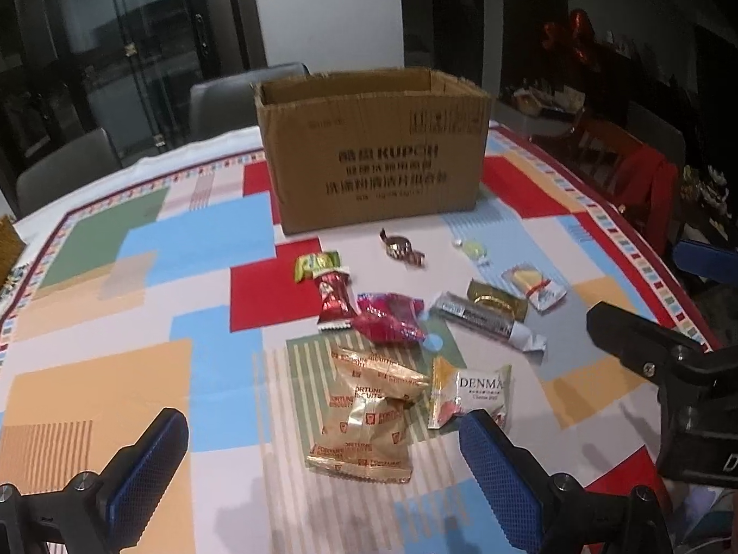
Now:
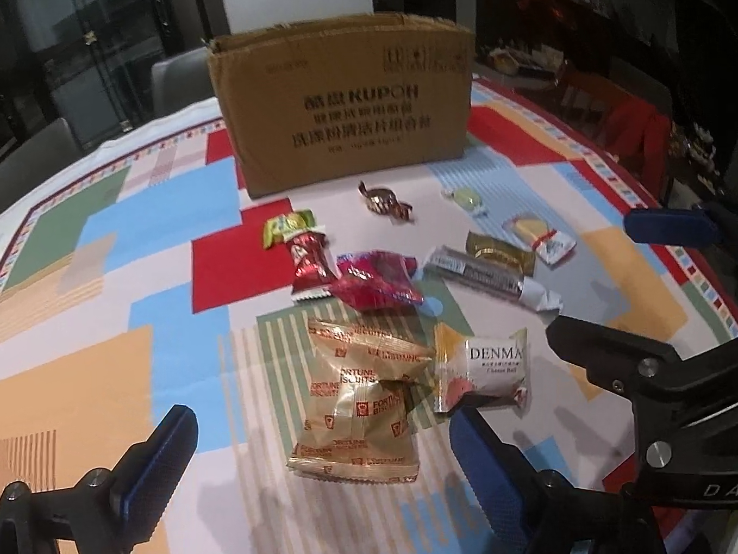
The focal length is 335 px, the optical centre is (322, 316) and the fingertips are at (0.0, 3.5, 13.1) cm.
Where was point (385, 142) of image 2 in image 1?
[406, 194]
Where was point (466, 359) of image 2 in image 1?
[456, 386]
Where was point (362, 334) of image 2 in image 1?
[374, 360]
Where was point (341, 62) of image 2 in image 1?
[373, 122]
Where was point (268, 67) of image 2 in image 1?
[310, 123]
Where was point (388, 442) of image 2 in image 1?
[389, 448]
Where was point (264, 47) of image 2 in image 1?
[308, 104]
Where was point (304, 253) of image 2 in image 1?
[330, 290]
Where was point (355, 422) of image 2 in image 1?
[363, 429]
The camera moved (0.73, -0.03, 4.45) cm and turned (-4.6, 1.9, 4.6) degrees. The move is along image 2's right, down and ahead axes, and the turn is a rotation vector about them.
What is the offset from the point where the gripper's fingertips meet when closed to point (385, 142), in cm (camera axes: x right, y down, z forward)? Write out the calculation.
In image 1: (406, 194)
Lens distortion: too large to triangulate
Depth ≈ 28.2 cm
Right of the camera ≈ 5.9 cm
Down from the camera ≈ -16.5 cm
From the fingertips = (right, down, depth) − fingertips = (5.9, -16.5, 28.2) − (0.0, 3.5, 13.1) = (5.9, -20.0, 15.1) cm
Is that point where the fingertips would close? no
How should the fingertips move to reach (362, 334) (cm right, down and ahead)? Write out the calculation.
In image 1: (374, 360)
Lens distortion: small
Without the rotation = (374, 360) rotated by (4.6, -1.9, -4.6) degrees = (365, 329)
Disparity in y = 329 − 334 = -5 px, too small to triangulate
Depth ≈ 17.2 cm
Right of the camera = (x − centre x) × depth ÷ focal length = (362 − 322) × 17.2 ÷ 335 = 2.1 cm
Down from the camera = (y − centre y) × depth ÷ focal length = (334 − 316) × 17.2 ÷ 335 = 0.9 cm
From the fingertips = (right, down, depth) − fingertips = (2.1, 0.9, 17.2) − (0.0, 3.5, 13.1) = (2.1, -2.6, 4.1) cm
Is that point where the fingertips would close? no
